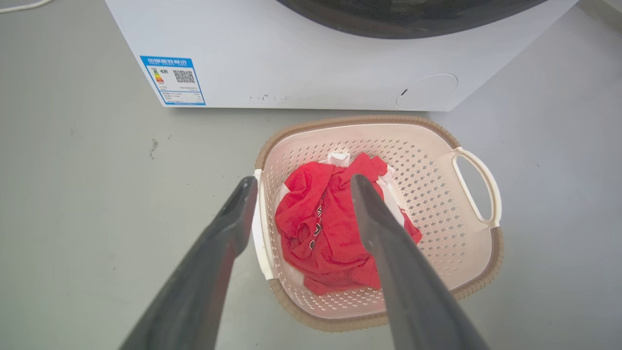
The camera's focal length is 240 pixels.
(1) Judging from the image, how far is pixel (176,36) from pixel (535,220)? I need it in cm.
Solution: approx. 78.9 cm
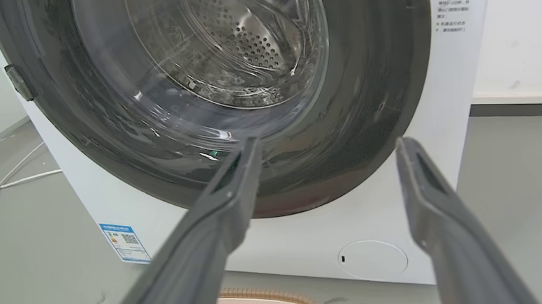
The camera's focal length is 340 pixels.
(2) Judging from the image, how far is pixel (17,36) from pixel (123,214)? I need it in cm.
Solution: approx. 33.5 cm
